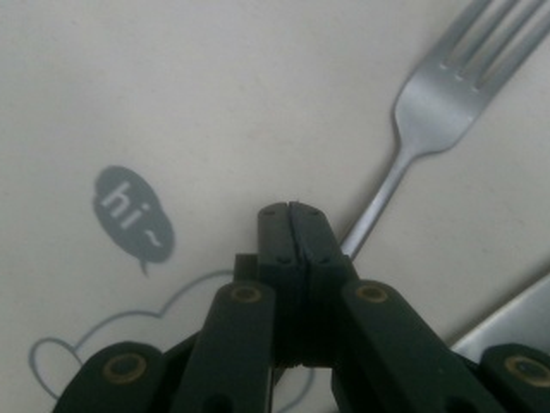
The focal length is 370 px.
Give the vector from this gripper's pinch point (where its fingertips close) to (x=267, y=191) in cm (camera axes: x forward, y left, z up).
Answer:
(0.1, 0.5, 1.1)

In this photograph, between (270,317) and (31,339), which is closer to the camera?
(270,317)

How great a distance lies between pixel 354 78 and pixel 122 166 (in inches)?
2.99

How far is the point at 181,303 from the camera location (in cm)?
11.1

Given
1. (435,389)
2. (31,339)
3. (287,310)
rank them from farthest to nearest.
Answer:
1. (31,339)
2. (287,310)
3. (435,389)

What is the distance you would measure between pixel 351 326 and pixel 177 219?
0.214ft

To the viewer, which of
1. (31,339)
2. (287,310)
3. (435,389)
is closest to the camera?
(435,389)

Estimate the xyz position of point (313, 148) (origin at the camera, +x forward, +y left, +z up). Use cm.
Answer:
(11.5, -1.2, 1.8)

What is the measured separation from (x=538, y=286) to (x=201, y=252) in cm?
10.3

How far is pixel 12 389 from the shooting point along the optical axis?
4.19 inches

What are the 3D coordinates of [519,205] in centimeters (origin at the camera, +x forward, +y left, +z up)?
(12.1, -7.6, 0.0)

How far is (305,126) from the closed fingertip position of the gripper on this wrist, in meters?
0.03

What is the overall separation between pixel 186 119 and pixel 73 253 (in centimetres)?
5.3

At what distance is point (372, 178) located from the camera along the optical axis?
117mm

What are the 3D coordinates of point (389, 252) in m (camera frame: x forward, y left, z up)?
(0.117, -0.035, -0.014)

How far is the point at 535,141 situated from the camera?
0.399ft

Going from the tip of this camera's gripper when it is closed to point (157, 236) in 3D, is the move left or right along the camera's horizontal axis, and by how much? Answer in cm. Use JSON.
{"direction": "left", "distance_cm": 3.8}

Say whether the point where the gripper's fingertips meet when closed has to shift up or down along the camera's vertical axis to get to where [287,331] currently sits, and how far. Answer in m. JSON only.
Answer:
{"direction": "down", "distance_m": 0.019}

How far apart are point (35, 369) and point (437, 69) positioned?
153 mm

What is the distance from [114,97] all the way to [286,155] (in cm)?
5.5

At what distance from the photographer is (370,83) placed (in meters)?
0.12

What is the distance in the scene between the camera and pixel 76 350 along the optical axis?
0.355 ft

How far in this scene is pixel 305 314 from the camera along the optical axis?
7.6 centimetres

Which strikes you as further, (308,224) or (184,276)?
(184,276)

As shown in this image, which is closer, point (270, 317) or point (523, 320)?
point (270, 317)

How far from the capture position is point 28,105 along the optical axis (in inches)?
4.24

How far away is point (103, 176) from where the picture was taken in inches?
4.31
